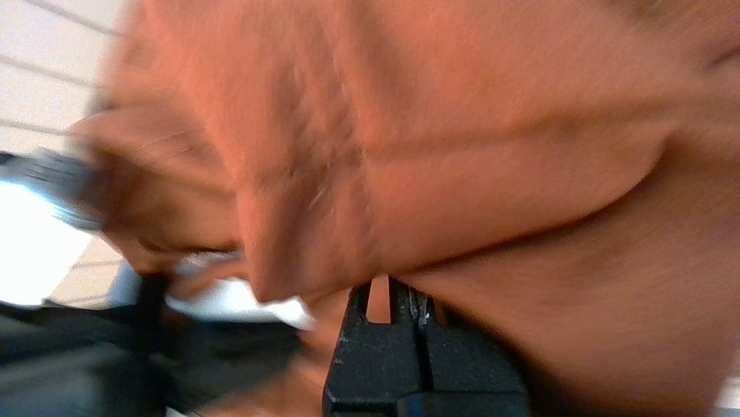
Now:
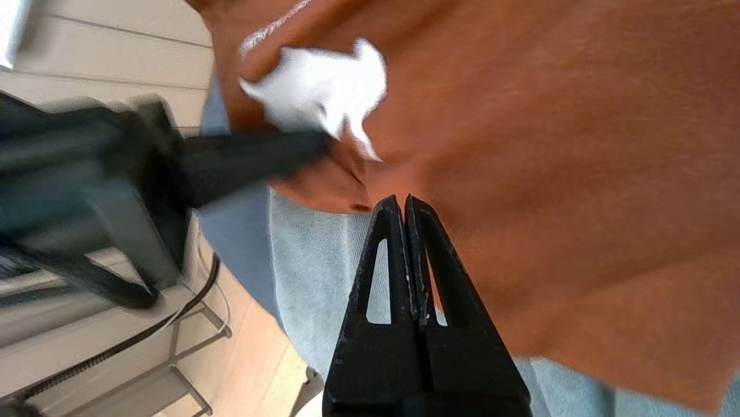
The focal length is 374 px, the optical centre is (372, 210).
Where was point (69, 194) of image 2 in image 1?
out of view
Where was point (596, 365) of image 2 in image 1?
out of view
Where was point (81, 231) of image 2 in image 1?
out of view
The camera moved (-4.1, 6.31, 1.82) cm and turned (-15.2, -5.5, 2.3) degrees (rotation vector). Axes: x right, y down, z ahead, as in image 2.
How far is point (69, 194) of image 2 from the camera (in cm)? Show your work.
Match in image 1: out of view, so can't triangulate
Depth ~ 14.2 cm
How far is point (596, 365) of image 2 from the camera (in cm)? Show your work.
Match in image 1: out of view, so can't triangulate
Depth ~ 13.7 cm
